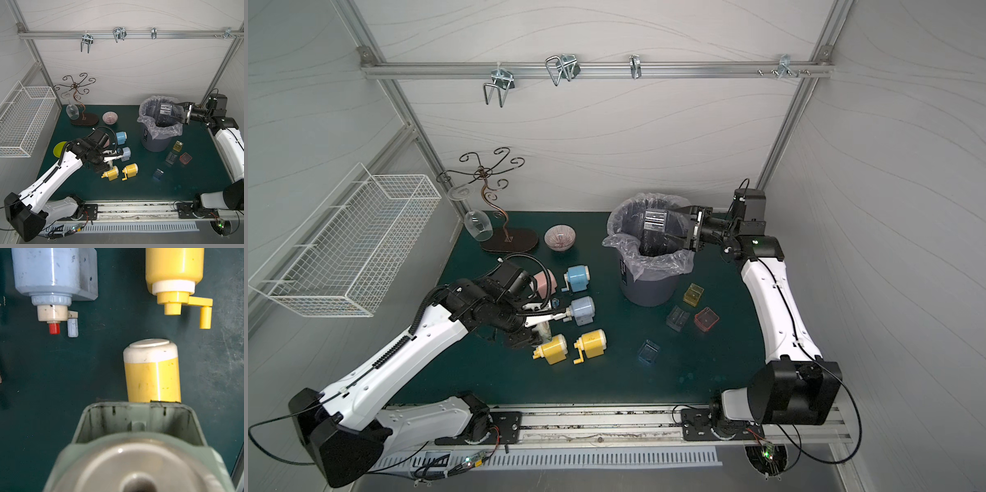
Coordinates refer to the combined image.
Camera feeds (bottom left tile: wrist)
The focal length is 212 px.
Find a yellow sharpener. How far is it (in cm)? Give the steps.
Pixel: (152, 375)
Endpoints: (125, 373), (178, 369)
Size in the image = sqrt((178 - 125)^2 + (373 - 369)^2) = 53 px
Actual size: about 4.4 cm
Depth = focal length * actual size / size in the image = 212 * 4.4 / 53 = 17.6 cm
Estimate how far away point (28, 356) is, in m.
0.262
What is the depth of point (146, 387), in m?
0.167
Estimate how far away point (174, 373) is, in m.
0.171
